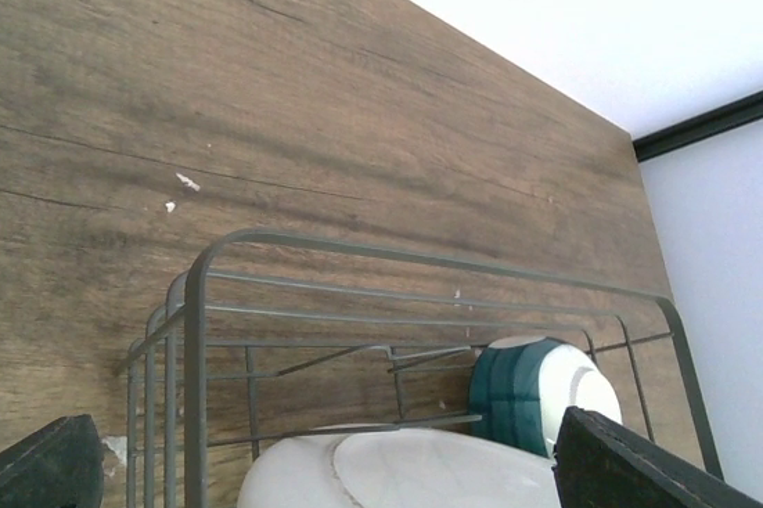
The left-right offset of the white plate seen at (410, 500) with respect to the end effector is 3.1 cm right.
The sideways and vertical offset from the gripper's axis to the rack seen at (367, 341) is 2.7 cm right and 13.2 cm down.
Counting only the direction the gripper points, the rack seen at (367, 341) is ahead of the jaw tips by 22.4 cm.
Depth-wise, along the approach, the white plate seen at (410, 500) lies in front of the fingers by 7.3 cm.
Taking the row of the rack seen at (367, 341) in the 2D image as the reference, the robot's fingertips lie below it.
